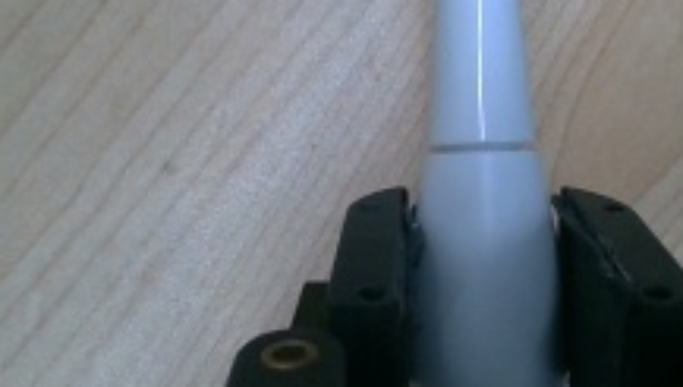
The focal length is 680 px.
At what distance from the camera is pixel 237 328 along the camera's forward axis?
122mm

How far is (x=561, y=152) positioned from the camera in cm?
12.2

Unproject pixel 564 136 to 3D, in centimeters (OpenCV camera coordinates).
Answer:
(4.1, -1.0, 12.2)

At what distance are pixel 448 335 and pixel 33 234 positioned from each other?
78 mm

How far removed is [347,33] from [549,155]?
0.043 metres

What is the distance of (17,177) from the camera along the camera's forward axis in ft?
0.410

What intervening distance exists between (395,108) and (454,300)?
46 millimetres

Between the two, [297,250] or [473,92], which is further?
[297,250]

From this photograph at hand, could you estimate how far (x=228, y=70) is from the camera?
12.5cm

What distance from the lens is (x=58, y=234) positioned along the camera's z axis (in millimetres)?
124

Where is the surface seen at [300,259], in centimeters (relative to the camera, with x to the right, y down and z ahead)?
(-0.7, 1.2, 12.2)

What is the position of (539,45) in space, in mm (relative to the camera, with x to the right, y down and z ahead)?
(37, -27, 123)

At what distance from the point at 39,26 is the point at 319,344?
0.285 feet

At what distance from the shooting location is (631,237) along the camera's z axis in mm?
81

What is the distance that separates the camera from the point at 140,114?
0.125 metres

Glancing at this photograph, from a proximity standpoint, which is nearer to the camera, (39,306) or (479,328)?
(479,328)

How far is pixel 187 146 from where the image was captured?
12.4 cm

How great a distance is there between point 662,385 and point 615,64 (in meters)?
0.071

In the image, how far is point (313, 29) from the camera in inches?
4.90

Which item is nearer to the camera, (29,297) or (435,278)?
(435,278)

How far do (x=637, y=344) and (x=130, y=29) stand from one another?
9.9cm
